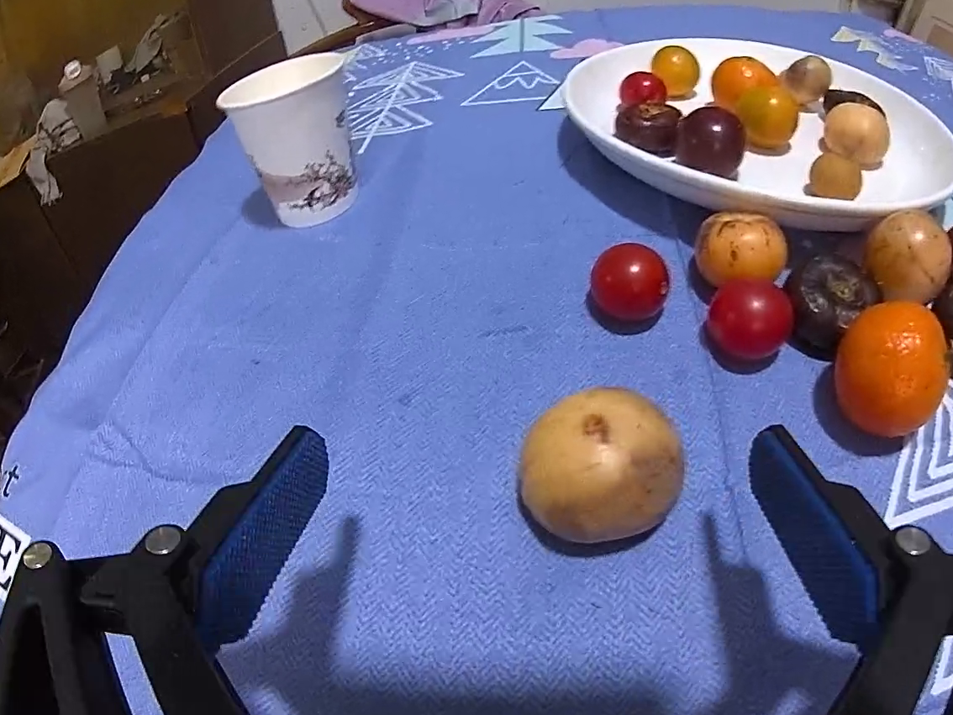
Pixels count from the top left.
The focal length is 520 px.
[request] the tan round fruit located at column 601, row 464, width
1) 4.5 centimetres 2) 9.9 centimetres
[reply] 1
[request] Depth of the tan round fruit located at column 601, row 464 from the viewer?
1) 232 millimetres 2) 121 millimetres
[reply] 2
